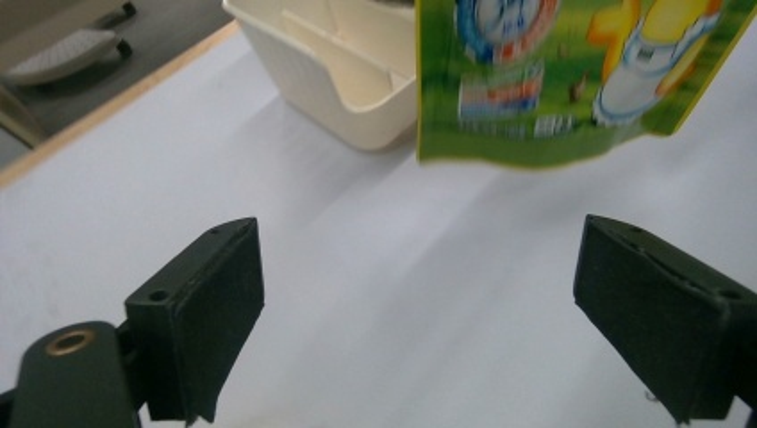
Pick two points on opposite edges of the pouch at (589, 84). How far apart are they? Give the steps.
Physical size ≈ 13.5 cm
Endpoints: (420, 84), (707, 84)
Size in the image = 707 - 420 = 287 px
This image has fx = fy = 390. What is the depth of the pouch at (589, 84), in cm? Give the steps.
Depth = focal length * physical size / size in the image = 390 * 13.5 / 287 = 18.3 cm
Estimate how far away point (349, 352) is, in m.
0.21
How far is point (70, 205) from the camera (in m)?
0.31
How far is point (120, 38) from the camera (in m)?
1.55
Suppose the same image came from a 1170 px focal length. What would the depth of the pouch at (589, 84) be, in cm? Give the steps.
Depth = focal length * physical size / size in the image = 1170 * 13.5 / 287 = 55.0 cm
